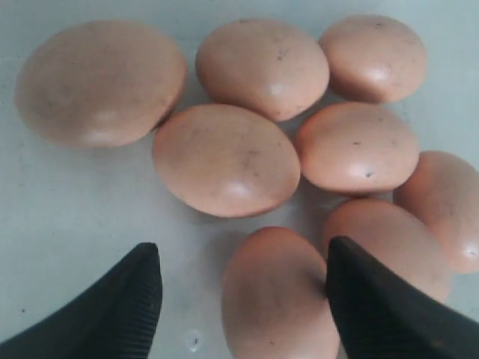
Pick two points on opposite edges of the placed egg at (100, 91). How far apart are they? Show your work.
Actual size ≈ 4.3 cm
Edges: (100, 20), (100, 146)
Apparent size = 146 - 20 = 126 px
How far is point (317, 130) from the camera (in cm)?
15.2
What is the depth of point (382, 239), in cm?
14.5
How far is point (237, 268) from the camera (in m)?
0.134
